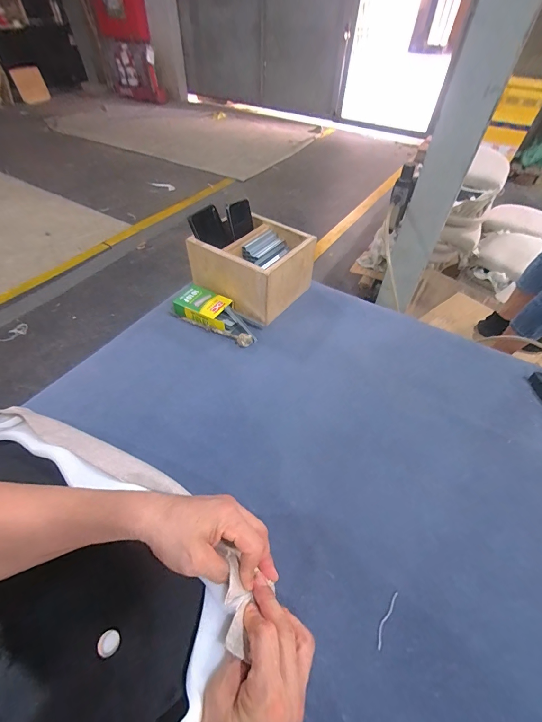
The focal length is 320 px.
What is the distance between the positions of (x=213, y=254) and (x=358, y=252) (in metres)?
1.886

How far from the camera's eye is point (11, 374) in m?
1.594

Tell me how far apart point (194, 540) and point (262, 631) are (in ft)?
0.323

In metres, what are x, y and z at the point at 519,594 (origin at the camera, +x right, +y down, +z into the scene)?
(0.305, 0.286, 0.395)

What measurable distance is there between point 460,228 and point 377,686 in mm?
1854

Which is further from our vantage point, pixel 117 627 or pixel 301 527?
pixel 301 527

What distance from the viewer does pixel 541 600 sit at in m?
0.390

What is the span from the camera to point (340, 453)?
1.675ft

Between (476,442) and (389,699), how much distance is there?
0.361 metres

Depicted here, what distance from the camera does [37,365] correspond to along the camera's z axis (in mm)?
1622

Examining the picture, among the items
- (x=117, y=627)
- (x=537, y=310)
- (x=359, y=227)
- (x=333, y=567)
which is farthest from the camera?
(x=359, y=227)

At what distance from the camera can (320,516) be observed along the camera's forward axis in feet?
1.467

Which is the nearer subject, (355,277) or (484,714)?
(484,714)

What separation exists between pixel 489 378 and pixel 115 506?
67.1cm

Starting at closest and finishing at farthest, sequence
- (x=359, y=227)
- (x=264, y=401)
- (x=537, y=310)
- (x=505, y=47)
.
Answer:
(x=264, y=401) < (x=505, y=47) < (x=537, y=310) < (x=359, y=227)

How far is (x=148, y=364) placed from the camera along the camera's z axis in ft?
2.022

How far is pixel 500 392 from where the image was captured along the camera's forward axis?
61.2cm

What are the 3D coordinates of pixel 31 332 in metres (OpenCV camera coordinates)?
(-1.312, -0.157, 1.766)

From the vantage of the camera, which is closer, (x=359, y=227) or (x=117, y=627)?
(x=117, y=627)

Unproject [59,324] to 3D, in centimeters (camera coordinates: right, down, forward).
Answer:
(-120.0, -20.8, 183.3)

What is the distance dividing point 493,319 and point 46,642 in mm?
1633

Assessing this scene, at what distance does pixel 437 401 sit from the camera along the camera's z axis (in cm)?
58.1

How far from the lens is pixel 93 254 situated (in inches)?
88.03
